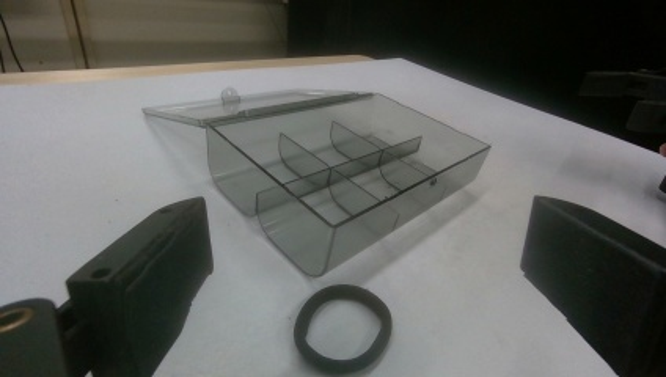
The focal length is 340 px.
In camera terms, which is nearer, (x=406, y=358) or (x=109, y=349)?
(x=109, y=349)

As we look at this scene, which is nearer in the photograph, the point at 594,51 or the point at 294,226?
the point at 294,226

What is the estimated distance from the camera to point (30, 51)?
1.07m

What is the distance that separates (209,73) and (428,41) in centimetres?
60.4

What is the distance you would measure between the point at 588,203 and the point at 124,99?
0.45m

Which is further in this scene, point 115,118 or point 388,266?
point 115,118

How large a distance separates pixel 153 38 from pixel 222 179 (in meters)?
1.36

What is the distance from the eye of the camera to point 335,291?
0.596ft

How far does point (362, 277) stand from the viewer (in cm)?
19.7

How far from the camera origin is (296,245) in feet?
0.61

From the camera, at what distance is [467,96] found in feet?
1.79

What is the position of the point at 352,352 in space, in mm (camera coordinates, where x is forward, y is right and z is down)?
(158, 9, 76)

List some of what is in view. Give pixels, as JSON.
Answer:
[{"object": "black ring", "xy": [341, 327]}]

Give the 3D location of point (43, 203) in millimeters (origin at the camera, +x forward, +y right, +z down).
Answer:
(198, -170, 9)

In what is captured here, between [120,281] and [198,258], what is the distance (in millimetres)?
29

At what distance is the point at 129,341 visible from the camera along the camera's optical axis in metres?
0.06

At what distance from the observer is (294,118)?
0.28m

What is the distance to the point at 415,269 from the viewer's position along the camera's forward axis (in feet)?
0.69
